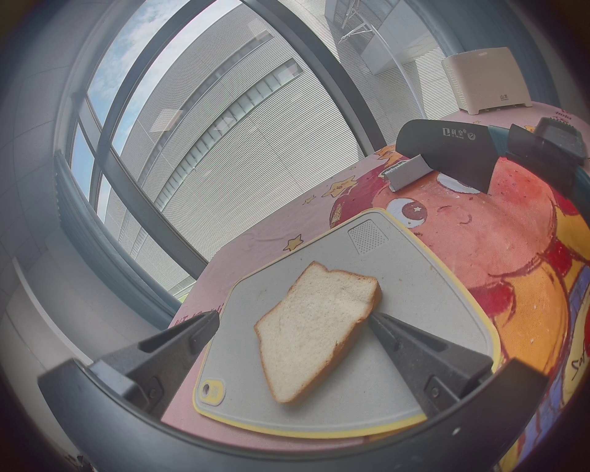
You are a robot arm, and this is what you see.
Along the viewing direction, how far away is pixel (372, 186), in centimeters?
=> About 23.2 centimeters.
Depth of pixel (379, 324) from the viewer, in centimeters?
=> About 7.5 centimeters.
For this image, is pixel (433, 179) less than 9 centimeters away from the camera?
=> No.
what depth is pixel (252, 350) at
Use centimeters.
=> About 11.6 centimeters.
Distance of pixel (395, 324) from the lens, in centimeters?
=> About 6.8 centimeters.
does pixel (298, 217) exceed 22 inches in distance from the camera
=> No.
